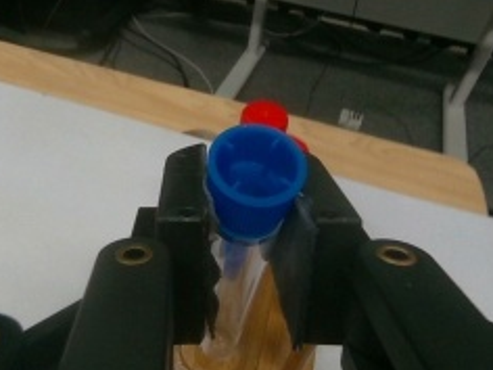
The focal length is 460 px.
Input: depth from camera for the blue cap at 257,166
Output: 4 in
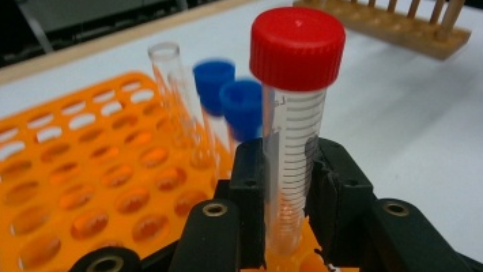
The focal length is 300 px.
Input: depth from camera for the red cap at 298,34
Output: 2 in
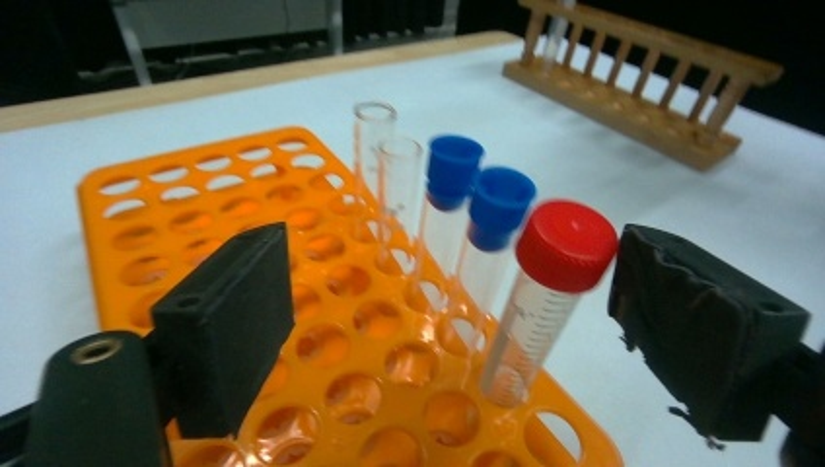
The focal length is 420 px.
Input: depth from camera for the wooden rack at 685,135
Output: 15 in
